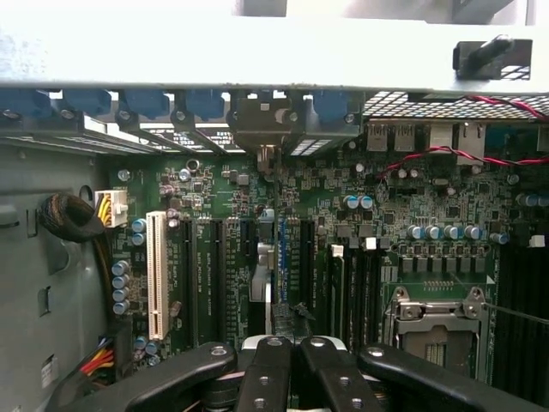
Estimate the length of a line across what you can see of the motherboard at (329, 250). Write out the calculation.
Physical span ≈ 27.3 cm
Opposite edges: (114, 243), (499, 257)
Apparent span = √((499 − 114)² + (257 − 243)²) = 385 px
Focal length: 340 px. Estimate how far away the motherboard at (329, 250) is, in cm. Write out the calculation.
Depth = focal length × physical span ÷ apparent span = 340 × 27.3 ÷ 385 = 24.1 cm
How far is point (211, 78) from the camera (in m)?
0.08
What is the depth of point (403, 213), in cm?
23.6
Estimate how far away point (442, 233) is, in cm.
23.7
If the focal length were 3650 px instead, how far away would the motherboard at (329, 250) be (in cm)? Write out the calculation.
Depth = focal length × physical span ÷ apparent span = 3650 × 27.3 ÷ 385 = 258.8 cm
